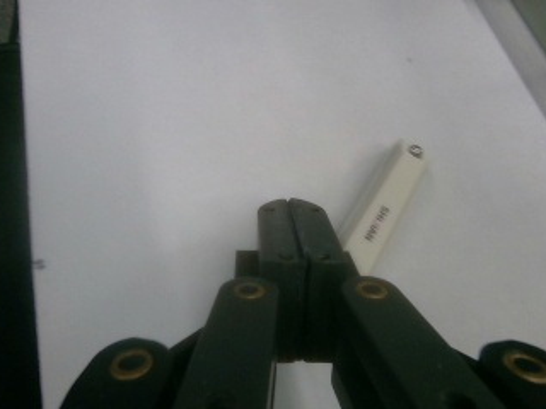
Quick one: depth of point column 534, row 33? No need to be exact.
6 inches, roughly.
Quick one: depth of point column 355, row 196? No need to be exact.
5 inches, roughly.
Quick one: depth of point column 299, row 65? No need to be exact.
6 inches, roughly.
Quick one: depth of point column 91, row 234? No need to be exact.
4 inches, roughly.
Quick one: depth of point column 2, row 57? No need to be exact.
9 inches, roughly.
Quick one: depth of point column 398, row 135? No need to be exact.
5 inches, roughly.
